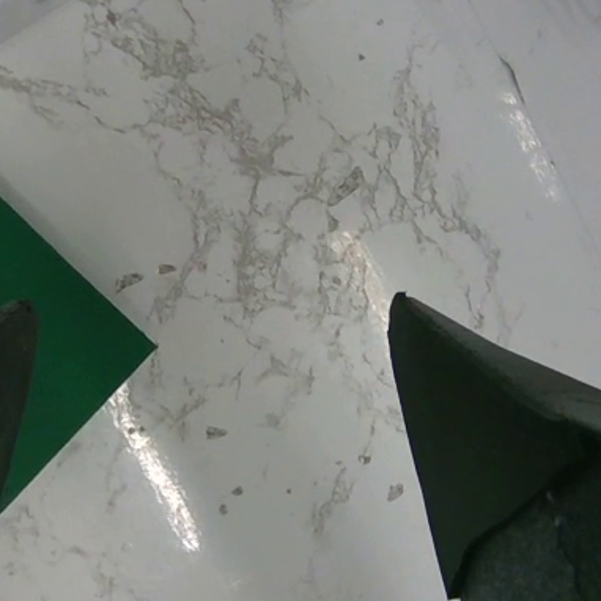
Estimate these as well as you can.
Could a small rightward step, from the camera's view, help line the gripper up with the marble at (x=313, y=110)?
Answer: Yes
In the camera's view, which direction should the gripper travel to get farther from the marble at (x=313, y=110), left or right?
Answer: Left
